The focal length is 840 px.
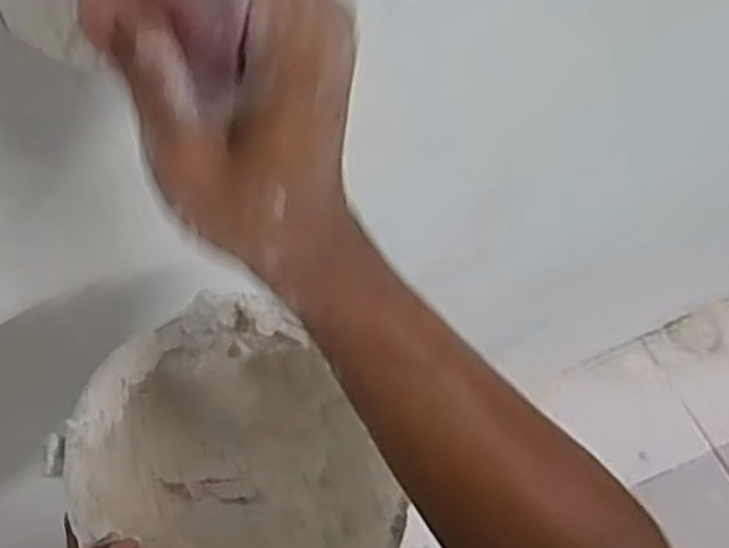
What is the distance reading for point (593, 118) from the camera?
1764 mm

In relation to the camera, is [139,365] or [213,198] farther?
[139,365]

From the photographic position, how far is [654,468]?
1.535 metres

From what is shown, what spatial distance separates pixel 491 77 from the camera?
1.756m

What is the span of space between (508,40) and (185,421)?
139.2cm

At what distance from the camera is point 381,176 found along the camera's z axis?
68.61 inches

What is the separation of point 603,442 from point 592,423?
1.49 inches

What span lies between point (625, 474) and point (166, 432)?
121.4 cm

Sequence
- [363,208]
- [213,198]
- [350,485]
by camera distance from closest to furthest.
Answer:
[213,198]
[350,485]
[363,208]

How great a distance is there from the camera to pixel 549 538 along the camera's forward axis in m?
0.374

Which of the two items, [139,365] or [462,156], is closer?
[139,365]

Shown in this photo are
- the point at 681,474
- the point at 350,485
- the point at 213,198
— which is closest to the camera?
the point at 213,198

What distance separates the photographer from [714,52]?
170.6 centimetres

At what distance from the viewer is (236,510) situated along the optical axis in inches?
18.81

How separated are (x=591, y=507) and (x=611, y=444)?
1241mm

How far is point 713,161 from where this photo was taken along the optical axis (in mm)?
1742

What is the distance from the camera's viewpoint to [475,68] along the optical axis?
1.754m

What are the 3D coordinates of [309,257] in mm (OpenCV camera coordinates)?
(-21, -4, 302)

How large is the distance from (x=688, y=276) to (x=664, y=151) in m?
0.236

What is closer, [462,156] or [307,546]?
[307,546]

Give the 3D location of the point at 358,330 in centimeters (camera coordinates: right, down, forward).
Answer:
(-0.4, 2.3, 32.6)

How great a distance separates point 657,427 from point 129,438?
125.9 cm

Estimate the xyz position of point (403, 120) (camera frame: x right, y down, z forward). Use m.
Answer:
(0.055, -0.279, 1.732)
